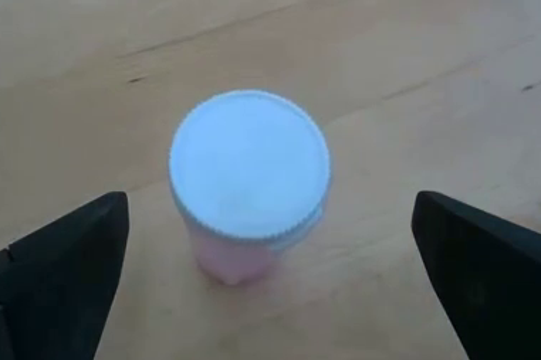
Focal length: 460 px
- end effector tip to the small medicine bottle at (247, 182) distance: 1.5 inches
